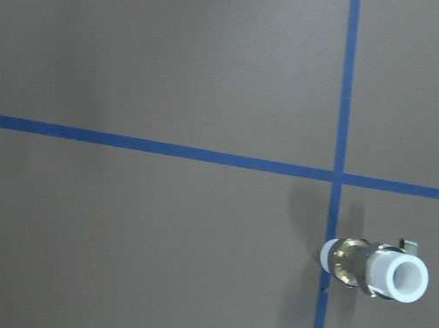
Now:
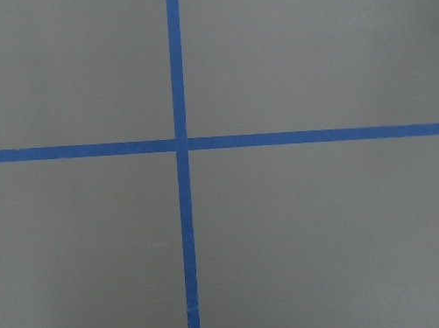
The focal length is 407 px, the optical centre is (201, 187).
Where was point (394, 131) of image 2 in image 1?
[92, 136]
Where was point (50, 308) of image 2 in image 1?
out of view
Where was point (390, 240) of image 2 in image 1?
[63, 246]
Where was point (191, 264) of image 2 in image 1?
out of view
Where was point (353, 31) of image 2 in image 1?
[71, 26]
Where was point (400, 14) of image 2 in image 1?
[125, 22]
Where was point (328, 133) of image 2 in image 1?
[19, 121]
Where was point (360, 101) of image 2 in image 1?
[62, 98]
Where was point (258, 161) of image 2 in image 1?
out of view
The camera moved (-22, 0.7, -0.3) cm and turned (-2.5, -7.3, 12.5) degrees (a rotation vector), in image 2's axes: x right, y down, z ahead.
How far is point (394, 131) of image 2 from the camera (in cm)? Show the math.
Same point in image 1: (92, 136)
Lens distortion: small
With the camera's turn undone = (92, 136) rotated by (2.5, 7.3, -12.5) degrees = (135, 138)
Parallax in x = 135 - 394 = -259 px
Pixels from centre = 135 - 201 = -66 px
Depth = (focal length * move right - pixels from centre * move ahead) / parallax = (407 * (-22) - (-66) * (-0.3)) / (-259) = (-8954 - 19.8) / (-259) = -8973.8 / (-259) = 34.6 cm
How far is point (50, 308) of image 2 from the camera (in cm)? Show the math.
Same point in image 1: out of view, so can't triangulate
Depth: about 33.7 cm
